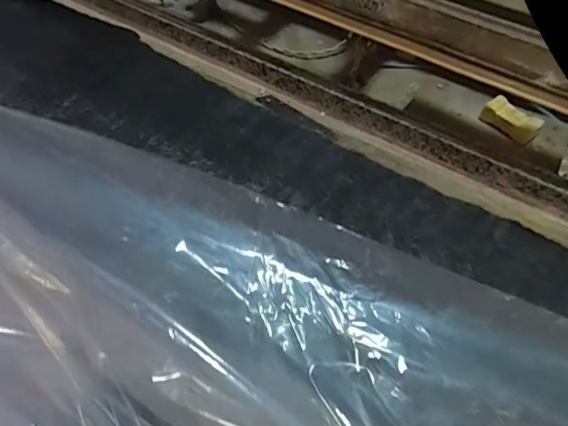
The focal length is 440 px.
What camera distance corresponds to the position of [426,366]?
0.298 m

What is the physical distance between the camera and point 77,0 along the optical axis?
532mm

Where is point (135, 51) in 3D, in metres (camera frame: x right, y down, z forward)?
(-0.162, -0.176, 0.479)

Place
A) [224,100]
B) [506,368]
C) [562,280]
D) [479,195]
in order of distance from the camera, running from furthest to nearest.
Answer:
1. [224,100]
2. [479,195]
3. [562,280]
4. [506,368]

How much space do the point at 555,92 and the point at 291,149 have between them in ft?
0.707

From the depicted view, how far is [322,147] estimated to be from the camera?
415 mm

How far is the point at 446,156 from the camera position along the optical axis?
0.403m

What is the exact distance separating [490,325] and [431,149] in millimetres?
166

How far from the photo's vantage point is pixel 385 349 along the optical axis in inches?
11.90

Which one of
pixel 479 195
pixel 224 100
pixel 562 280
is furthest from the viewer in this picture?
pixel 224 100

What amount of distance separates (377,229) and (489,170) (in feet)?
0.386

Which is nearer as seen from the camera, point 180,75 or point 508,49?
point 508,49

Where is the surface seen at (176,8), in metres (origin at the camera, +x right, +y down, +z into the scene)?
(-0.133, -0.253, 0.542)

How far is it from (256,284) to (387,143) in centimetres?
19.9

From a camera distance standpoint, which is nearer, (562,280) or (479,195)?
(562,280)

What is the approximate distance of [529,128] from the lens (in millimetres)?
387

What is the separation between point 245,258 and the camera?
323 millimetres

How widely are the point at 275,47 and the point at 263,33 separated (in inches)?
1.47

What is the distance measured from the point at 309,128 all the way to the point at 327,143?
0.026 m

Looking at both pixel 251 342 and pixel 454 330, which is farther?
pixel 251 342

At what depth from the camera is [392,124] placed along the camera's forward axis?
16.19 inches

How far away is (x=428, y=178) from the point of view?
0.399 metres

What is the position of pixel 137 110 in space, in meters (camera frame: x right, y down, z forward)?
(-0.143, -0.100, 0.428)
